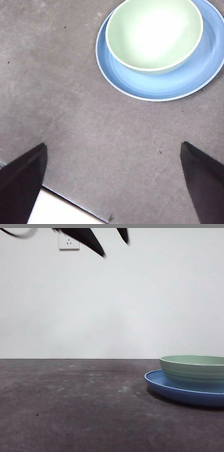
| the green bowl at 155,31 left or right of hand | right |
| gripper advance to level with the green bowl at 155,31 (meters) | 0.323 |
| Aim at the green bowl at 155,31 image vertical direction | up |
